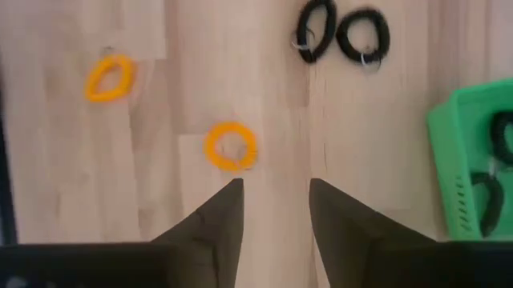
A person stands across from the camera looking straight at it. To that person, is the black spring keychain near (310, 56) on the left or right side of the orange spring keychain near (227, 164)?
left
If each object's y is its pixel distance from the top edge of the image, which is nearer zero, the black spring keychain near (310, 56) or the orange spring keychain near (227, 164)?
the black spring keychain
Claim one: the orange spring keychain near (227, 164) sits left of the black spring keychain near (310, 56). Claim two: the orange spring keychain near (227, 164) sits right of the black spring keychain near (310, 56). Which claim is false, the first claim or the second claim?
the second claim
